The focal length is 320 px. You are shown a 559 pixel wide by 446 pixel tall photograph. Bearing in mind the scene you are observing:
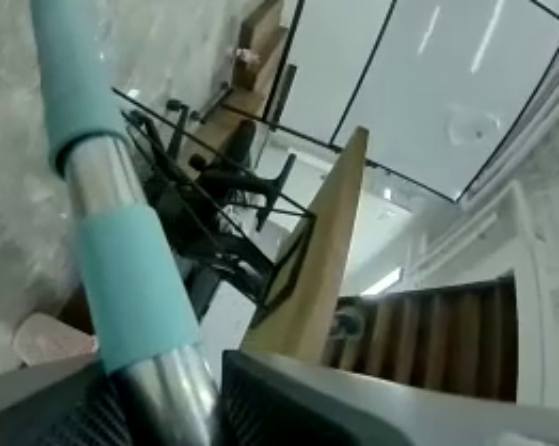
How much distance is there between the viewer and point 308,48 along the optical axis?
271.1 cm

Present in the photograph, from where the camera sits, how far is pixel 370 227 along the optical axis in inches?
172.78

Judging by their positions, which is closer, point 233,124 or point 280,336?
point 280,336

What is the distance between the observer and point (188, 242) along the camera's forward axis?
45.08 inches

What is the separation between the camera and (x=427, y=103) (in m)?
1.693

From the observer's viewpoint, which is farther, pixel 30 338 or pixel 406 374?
pixel 406 374

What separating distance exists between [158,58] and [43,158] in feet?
2.087

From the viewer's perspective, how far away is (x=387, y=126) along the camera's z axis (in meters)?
1.840

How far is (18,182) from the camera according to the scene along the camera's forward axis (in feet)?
2.019

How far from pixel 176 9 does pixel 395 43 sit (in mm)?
1091

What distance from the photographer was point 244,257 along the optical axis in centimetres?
116.2

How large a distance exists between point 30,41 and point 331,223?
703 mm

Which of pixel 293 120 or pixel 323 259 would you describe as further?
pixel 293 120

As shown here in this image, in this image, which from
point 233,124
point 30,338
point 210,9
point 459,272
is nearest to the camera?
point 30,338

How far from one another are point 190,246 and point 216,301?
150.1 centimetres

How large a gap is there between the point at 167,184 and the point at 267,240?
1607 mm

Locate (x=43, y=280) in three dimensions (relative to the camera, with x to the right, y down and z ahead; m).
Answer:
(-0.796, 0.220, 0.909)

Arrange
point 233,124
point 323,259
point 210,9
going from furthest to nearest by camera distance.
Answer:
1. point 233,124
2. point 210,9
3. point 323,259

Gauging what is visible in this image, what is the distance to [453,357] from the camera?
2574mm

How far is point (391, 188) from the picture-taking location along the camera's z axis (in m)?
3.883

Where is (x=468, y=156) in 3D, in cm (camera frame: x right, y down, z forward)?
(109.6, -35.4, 182.9)

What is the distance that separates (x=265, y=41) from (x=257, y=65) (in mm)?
338

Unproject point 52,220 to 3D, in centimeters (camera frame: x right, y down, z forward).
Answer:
(-69.2, 0.3, 82.9)
